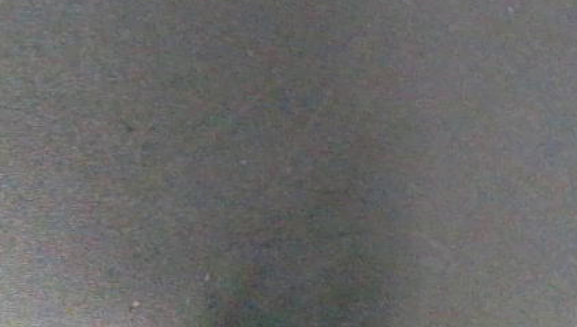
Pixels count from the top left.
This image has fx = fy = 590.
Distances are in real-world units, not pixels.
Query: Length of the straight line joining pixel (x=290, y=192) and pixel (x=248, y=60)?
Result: About 23 mm
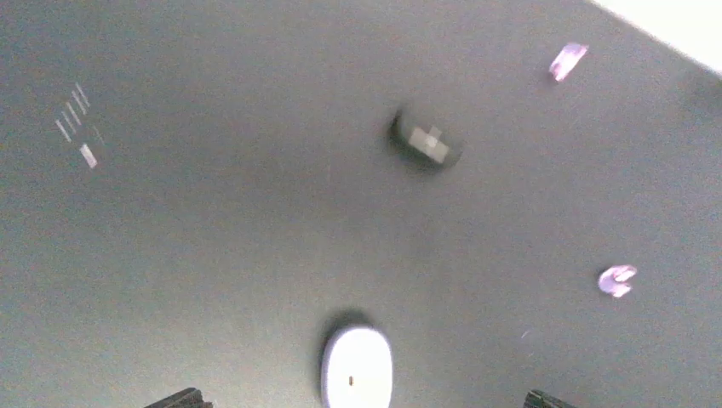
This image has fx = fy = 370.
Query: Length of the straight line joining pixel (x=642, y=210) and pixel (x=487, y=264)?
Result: About 238 mm
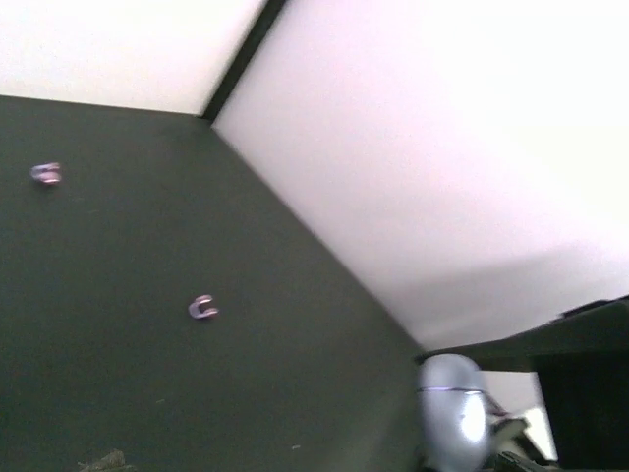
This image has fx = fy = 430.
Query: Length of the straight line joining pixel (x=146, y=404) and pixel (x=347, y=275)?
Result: About 465 mm
